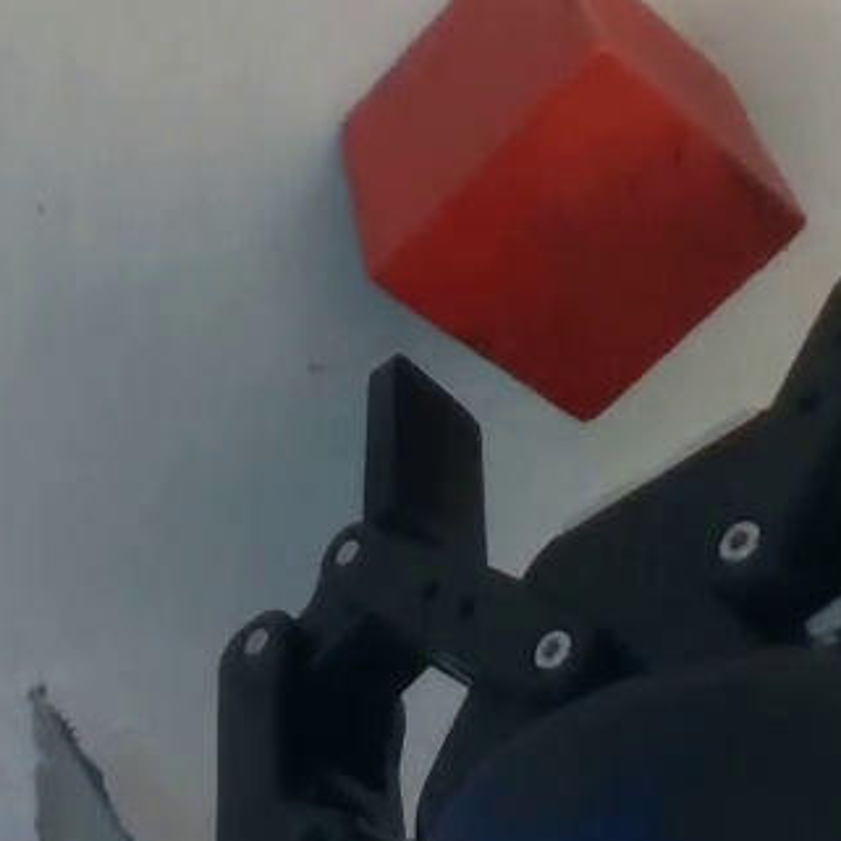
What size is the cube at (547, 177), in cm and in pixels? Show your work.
Real span: about 6.6 cm
Opposite edges: (408, 50), (702, 318)
Span in pixels = sqrt((702 - 408)^2 + (318 - 50)^2) = 398 px
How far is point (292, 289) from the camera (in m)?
0.295
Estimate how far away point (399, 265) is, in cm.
23.5
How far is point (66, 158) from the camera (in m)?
0.272
